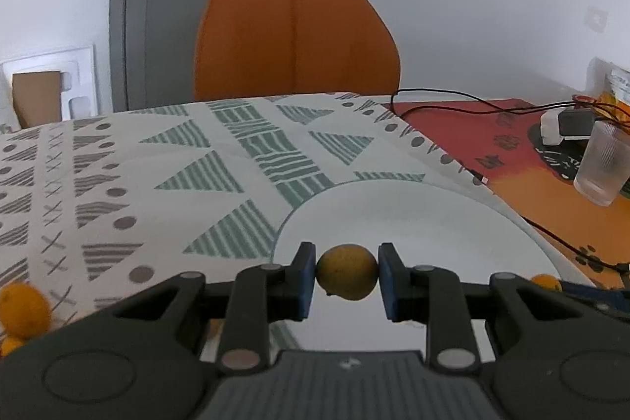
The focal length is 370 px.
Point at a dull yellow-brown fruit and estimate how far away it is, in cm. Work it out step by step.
Pixel: (347, 273)
Endpoints: (347, 244), (347, 300)
Size in the image = 300 - 244 = 56 px
True size ≈ 2.1 cm
Distance from the camera = focal length * true size / size in the image = 370 * 2.1 / 56 = 13.9 cm
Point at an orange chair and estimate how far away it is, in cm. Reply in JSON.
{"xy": [296, 36], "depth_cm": 77.2}
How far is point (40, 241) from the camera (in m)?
0.201
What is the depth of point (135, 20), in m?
1.280
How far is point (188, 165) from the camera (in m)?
0.330
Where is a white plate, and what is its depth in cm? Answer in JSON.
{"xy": [416, 225], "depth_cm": 29.8}
